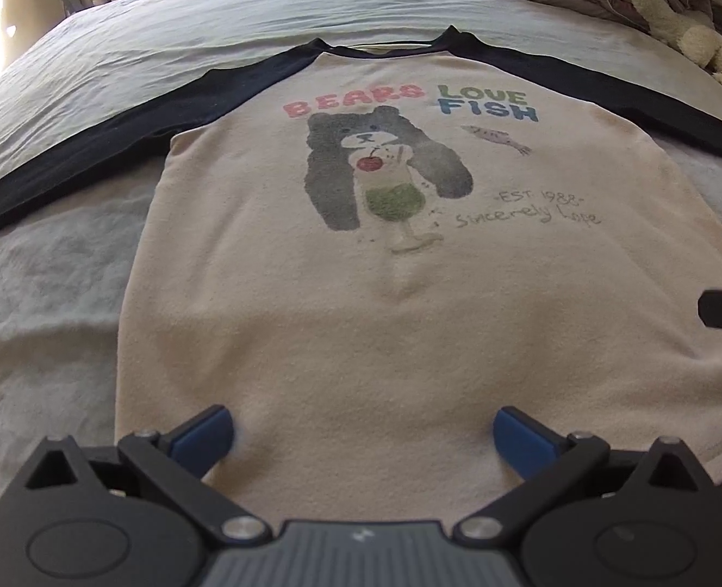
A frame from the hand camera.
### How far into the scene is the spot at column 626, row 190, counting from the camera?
Close to 22.8 centimeters.

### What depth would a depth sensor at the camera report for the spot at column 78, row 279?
Its depth is about 20.0 centimeters.

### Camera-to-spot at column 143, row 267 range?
Roughly 19.4 centimeters.

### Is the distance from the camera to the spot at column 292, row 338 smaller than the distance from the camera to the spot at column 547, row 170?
Yes.

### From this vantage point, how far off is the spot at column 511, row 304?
Looks like 17.4 centimeters.

